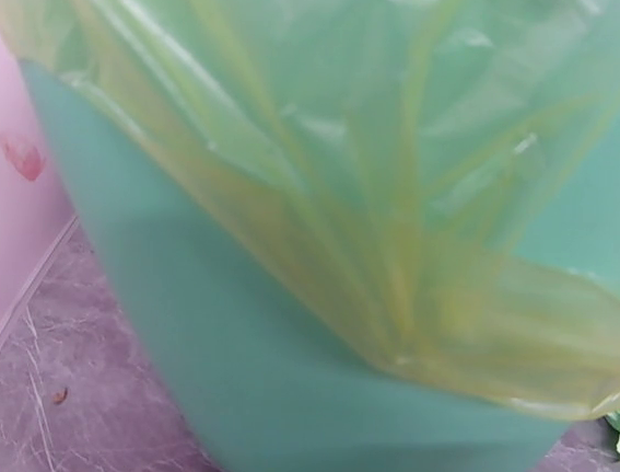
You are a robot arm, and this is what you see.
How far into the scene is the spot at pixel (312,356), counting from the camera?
3.9 in.
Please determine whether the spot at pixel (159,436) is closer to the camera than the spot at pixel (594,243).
No.
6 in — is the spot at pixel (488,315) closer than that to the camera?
Yes.
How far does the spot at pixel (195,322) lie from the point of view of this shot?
3.9 in.
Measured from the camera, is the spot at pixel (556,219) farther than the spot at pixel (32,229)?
No.
